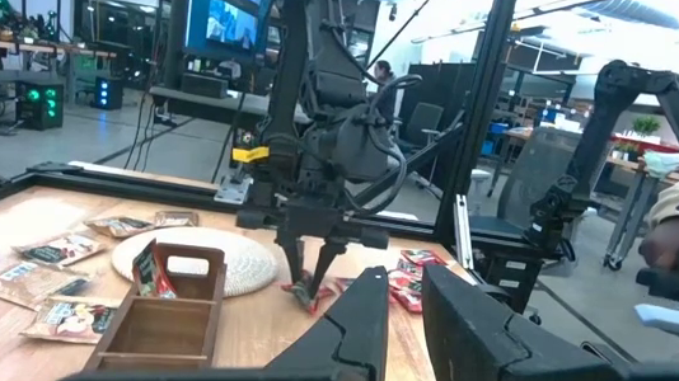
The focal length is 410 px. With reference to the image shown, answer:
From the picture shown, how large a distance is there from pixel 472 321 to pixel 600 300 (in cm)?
320.7

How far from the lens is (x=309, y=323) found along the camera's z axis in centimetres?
45.5

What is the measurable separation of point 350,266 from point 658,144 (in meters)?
3.706

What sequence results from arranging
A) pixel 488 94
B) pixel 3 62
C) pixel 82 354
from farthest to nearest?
pixel 3 62, pixel 488 94, pixel 82 354

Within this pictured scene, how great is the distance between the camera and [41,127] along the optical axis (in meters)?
4.070

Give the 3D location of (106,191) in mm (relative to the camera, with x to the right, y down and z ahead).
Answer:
(-389, 2, 709)

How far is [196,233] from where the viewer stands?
2.029ft

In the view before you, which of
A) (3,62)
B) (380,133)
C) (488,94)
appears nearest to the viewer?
(380,133)

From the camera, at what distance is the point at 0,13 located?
12.266ft

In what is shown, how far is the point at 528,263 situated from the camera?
84.2 centimetres

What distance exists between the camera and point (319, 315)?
0.473 m

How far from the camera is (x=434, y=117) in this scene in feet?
16.260

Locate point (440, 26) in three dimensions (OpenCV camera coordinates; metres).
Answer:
(1.096, -1.774, 4.430)

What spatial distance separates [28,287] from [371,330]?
0.473 meters

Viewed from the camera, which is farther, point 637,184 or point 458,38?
point 458,38

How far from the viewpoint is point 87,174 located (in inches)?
29.49

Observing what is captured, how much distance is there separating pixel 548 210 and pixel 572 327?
1804 mm

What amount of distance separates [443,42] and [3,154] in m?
4.170

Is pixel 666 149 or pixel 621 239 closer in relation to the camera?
pixel 666 149

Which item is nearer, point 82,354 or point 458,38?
point 82,354

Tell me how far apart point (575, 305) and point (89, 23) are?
17.324ft

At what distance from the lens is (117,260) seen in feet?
1.639

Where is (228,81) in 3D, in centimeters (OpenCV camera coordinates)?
(-34.8, -34.1, 132.8)
